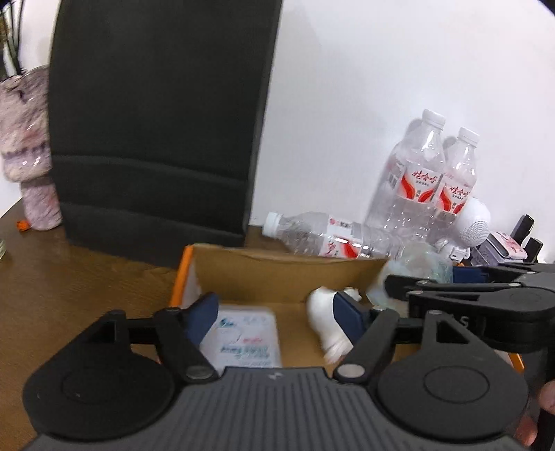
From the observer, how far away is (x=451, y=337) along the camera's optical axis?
0.073m

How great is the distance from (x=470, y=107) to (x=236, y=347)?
415mm

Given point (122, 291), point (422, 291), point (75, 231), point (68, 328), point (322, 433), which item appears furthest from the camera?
point (75, 231)

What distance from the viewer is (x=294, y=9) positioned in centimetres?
21.4

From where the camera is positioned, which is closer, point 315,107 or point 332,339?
point 332,339

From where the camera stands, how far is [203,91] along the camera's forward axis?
17.7cm

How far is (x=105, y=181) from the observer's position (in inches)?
8.88

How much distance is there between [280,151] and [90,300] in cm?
29.2

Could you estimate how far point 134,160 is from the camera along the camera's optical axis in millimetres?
213

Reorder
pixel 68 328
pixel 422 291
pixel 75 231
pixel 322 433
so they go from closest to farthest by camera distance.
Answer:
pixel 322 433 < pixel 422 291 < pixel 68 328 < pixel 75 231

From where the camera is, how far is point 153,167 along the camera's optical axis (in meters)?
0.217

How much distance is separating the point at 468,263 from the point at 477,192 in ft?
0.459

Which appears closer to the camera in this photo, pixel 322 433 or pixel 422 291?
pixel 322 433

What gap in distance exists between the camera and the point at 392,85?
0.262 m

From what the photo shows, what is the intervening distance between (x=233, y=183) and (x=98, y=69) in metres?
0.177

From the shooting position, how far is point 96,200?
23.8 cm

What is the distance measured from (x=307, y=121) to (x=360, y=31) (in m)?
0.138

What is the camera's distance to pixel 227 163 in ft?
0.692

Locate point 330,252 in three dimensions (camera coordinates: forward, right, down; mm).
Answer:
(293, 62, 22)

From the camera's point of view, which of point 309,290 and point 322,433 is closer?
point 322,433

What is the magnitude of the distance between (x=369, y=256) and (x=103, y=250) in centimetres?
32.6

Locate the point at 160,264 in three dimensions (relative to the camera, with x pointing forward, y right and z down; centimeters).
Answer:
(28.0, -13.5, 3.8)

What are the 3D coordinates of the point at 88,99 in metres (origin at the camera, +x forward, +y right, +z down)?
(0.176, -0.181, -0.128)
